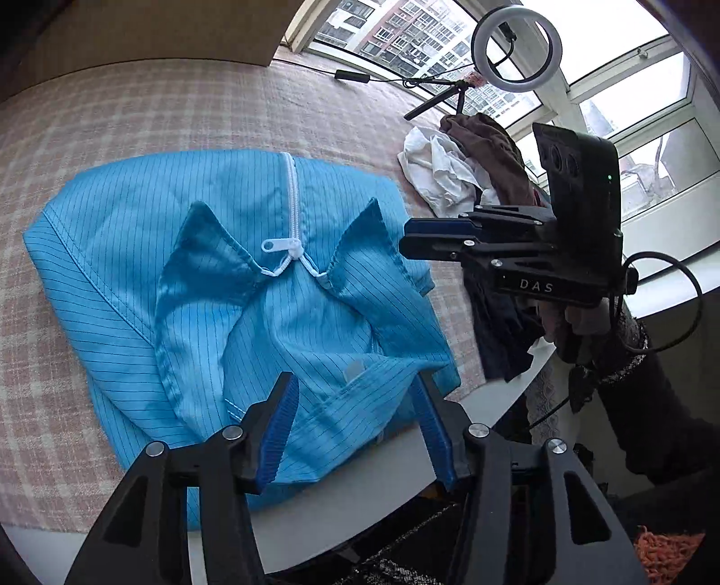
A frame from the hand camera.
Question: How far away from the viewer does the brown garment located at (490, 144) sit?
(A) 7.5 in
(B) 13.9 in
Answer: (B) 13.9 in

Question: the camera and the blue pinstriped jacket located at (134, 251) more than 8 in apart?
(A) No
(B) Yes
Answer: (A) No

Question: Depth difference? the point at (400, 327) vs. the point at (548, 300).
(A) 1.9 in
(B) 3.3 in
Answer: (B) 3.3 in

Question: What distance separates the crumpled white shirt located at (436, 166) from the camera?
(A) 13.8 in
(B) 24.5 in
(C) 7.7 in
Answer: (A) 13.8 in

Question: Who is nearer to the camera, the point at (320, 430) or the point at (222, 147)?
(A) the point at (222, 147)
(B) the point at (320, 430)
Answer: (B) the point at (320, 430)

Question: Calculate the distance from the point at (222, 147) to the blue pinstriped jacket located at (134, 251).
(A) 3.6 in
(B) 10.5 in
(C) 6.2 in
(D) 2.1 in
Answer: (C) 6.2 in

